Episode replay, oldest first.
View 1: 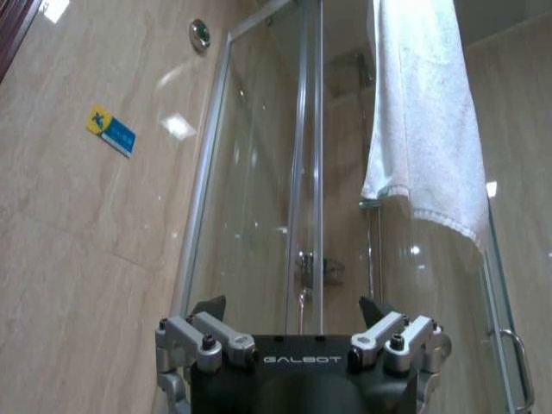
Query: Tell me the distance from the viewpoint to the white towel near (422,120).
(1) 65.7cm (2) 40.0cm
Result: (1) 65.7cm
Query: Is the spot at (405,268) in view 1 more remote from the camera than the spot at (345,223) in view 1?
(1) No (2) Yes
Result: (1) No
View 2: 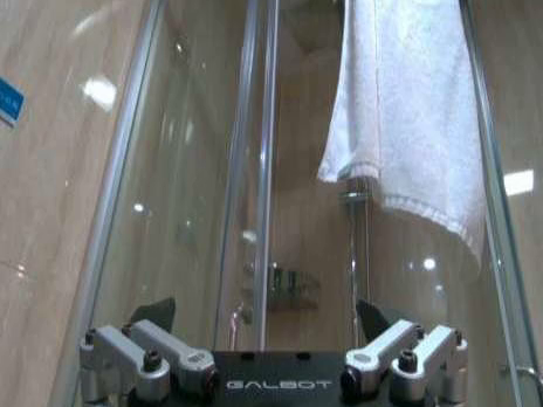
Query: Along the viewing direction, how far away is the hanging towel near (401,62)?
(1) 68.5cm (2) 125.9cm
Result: (1) 68.5cm
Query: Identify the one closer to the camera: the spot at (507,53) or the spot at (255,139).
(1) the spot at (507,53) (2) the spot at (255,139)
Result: (2) the spot at (255,139)
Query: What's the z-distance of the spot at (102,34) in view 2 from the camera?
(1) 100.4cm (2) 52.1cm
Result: (1) 100.4cm
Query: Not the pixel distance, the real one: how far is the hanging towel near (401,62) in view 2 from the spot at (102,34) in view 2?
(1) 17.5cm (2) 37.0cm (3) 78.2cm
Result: (3) 78.2cm
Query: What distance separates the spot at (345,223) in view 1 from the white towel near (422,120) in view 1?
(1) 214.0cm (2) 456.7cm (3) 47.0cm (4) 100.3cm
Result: (4) 100.3cm
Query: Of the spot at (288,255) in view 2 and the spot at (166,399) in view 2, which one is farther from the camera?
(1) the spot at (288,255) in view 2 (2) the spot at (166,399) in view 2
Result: (1) the spot at (288,255) in view 2
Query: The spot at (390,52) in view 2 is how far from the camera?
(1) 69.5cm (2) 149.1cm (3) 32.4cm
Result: (1) 69.5cm
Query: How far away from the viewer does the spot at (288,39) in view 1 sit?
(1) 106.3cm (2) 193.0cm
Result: (1) 106.3cm
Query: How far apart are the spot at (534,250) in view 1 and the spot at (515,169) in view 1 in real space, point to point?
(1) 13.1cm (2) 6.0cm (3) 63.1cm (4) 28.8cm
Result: (4) 28.8cm
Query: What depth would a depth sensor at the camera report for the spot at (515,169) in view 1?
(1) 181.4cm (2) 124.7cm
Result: (2) 124.7cm
